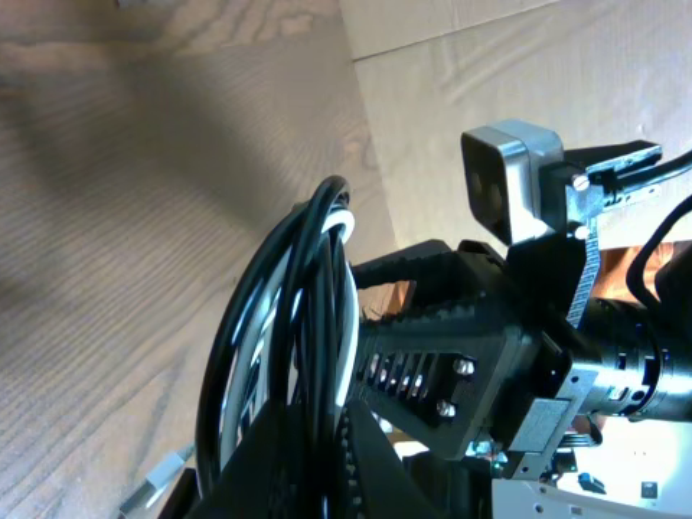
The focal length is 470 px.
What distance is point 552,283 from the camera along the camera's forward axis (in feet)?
0.625

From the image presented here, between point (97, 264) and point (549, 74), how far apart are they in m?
0.721

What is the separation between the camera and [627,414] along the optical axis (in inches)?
8.49

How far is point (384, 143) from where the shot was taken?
2.799ft

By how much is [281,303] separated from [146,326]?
234 mm

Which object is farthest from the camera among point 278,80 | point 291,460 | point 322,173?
point 322,173

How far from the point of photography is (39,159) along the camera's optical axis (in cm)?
22.8

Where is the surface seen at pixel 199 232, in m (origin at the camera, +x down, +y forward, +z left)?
(-0.020, 0.347, 0.111)

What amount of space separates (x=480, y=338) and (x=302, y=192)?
0.391m

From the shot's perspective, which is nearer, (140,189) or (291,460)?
(291,460)

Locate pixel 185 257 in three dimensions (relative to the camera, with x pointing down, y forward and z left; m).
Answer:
(-0.002, 0.328, 0.115)

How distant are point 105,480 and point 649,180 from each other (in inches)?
11.37

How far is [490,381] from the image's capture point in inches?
6.78

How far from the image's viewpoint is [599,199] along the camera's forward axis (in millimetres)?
167

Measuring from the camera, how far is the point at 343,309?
8.8 cm

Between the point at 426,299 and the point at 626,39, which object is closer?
the point at 426,299

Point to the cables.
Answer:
(300, 289)

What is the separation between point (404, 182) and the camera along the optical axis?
34.58 inches
